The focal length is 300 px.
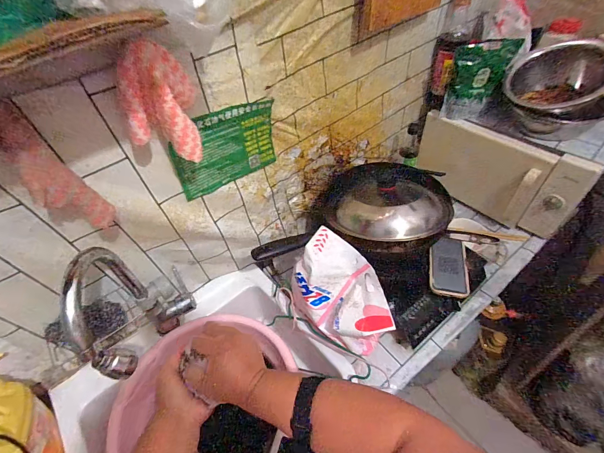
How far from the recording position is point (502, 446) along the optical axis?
42.87 inches

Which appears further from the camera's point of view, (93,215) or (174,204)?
(174,204)

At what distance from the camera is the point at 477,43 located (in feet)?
2.368

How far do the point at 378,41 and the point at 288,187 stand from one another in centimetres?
38.4

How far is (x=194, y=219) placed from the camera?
59.7 centimetres

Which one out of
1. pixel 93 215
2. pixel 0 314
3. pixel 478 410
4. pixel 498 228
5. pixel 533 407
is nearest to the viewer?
pixel 93 215

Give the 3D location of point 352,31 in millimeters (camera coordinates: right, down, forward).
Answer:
(101, -395, 613)

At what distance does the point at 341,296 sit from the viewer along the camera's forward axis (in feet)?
1.976

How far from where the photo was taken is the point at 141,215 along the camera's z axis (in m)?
0.524

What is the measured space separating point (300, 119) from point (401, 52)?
1.083 feet

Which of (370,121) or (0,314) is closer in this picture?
(0,314)

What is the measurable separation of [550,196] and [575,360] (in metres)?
0.461

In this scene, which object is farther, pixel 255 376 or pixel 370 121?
pixel 370 121

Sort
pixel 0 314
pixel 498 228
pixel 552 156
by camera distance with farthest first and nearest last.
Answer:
1. pixel 498 228
2. pixel 552 156
3. pixel 0 314

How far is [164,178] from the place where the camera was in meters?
0.525

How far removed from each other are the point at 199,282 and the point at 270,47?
0.530m

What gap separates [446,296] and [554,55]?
63.7 cm

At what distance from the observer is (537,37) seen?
0.836 meters

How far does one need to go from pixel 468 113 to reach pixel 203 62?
0.693 metres

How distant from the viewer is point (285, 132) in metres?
0.639

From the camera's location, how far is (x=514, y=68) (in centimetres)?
76.6

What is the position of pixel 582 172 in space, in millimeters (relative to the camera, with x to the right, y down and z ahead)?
(626, -120, 679)

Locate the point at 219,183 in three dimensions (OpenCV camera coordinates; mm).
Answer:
(-163, -85, 596)
